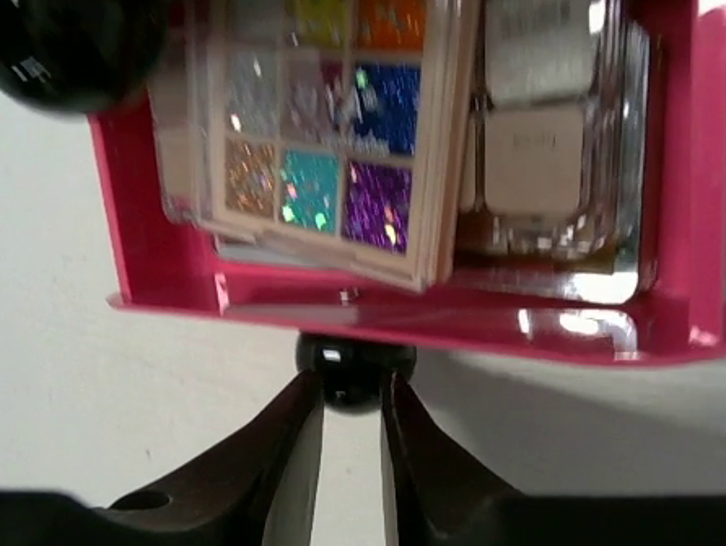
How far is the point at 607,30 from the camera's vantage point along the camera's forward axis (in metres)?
0.107

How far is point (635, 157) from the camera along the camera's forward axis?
11.6cm

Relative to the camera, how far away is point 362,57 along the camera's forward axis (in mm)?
126

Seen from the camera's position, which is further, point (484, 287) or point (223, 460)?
point (484, 287)

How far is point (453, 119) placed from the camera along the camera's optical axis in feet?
0.383

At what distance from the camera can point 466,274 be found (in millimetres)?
142

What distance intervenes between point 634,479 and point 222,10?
0.463 ft

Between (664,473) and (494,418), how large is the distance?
4.3 cm

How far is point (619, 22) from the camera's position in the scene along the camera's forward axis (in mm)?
108

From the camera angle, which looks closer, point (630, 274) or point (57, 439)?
point (630, 274)

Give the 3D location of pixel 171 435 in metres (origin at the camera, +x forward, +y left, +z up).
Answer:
(0.260, 0.079, -0.067)

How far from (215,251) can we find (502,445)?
10.5 centimetres

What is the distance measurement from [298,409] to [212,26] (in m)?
0.089

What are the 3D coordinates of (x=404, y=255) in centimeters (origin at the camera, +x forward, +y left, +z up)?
(12.7, -0.8, 0.3)

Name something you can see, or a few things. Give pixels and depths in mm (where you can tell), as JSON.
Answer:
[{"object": "small square multicolour palette", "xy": [321, 93], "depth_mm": 134}, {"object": "small round black knob", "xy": [355, 369], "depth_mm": 145}, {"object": "bottom pink plastic drawer", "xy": [428, 315], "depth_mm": 142}, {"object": "clear pinkish palette", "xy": [547, 113]}]

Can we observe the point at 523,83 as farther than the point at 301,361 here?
No

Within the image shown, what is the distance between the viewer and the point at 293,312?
0.163m

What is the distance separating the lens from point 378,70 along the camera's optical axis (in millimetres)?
124
